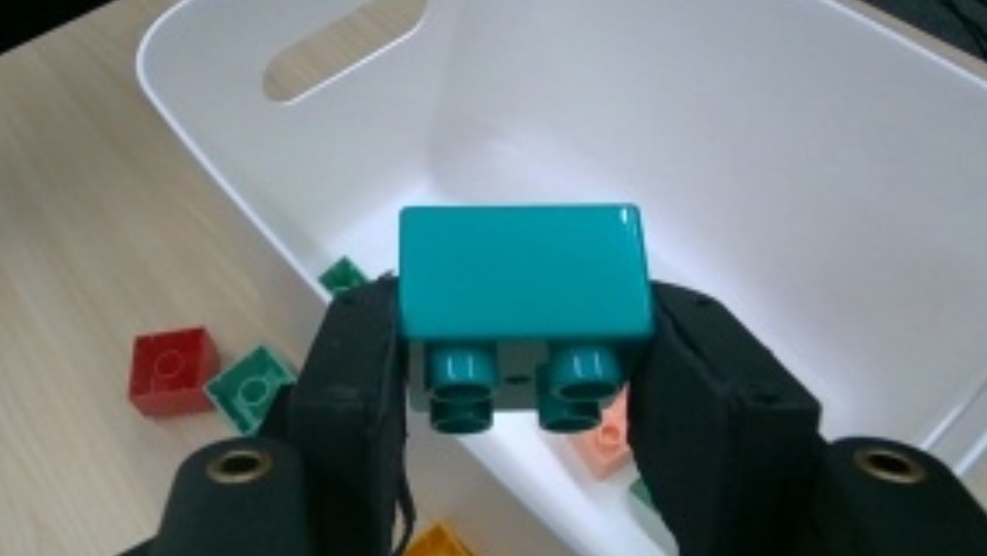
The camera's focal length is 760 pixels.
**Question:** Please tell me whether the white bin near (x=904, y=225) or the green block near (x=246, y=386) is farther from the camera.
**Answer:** green block

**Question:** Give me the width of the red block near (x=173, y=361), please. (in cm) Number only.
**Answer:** 3.7

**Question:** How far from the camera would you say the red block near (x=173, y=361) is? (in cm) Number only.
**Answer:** 33.0

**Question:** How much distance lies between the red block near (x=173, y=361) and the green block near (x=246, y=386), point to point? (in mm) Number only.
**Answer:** 39

